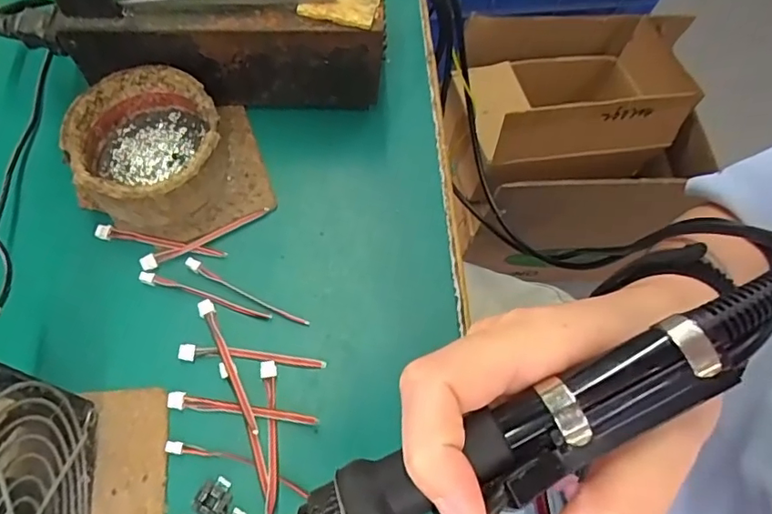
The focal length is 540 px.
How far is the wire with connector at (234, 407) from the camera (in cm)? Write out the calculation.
Endpoints: (167, 400), (315, 417)
Real size ≈ 7.5 cm
Apparent size = √((315 − 167)² + (417 − 400)²) = 149 px
Depth = focal length × real size ÷ apparent size = 540 × 7.5 ÷ 149 = 27.2 cm
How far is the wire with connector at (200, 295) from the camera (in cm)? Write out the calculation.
Endpoints: (139, 275), (270, 316)
Real size ≈ 7.5 cm
Apparent size = √((270 − 139)² + (316 − 275)²) = 137 px
Depth = focal length × real size ÷ apparent size = 540 × 7.5 ÷ 137 = 29.6 cm
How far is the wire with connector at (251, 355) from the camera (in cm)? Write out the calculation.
Endpoints: (177, 352), (326, 364)
Real size ≈ 7.8 cm
Apparent size = √((326 − 177)² + (364 − 352)²) = 149 px
Depth = focal length × real size ÷ apparent size = 540 × 7.8 ÷ 149 = 28.3 cm
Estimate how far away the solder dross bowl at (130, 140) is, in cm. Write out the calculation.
Endpoints: (60, 131), (219, 132)
Real size ≈ 9.2 cm
Apparent size = √((219 − 60)² + (132 − 131)²) = 159 px
Depth = focal length × real size ÷ apparent size = 540 × 9.2 ÷ 159 = 31.2 cm
